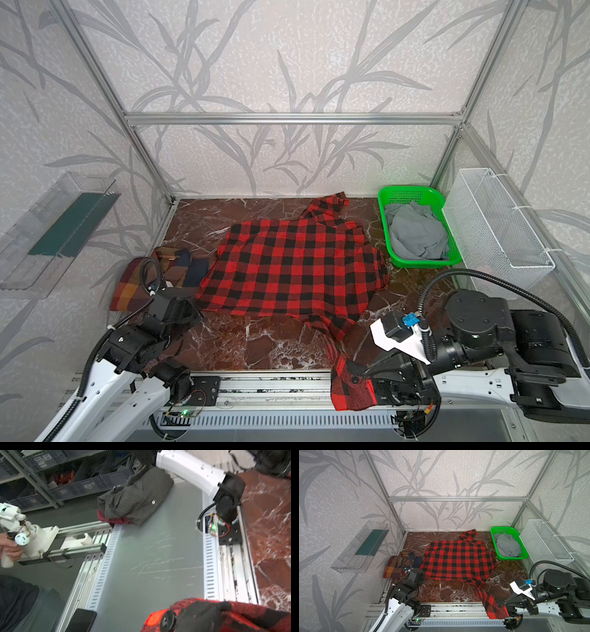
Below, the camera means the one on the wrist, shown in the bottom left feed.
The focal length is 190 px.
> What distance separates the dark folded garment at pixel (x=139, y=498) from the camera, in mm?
about 758 millimeters
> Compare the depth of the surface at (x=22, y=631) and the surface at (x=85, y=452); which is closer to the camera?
the surface at (x=22, y=631)
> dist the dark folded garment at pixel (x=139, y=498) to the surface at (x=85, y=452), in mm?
about 1732 millimeters
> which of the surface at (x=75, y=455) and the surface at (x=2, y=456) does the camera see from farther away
the surface at (x=2, y=456)
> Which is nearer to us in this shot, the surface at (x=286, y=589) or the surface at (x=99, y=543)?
the surface at (x=286, y=589)
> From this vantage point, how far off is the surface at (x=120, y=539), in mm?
about 767 millimeters
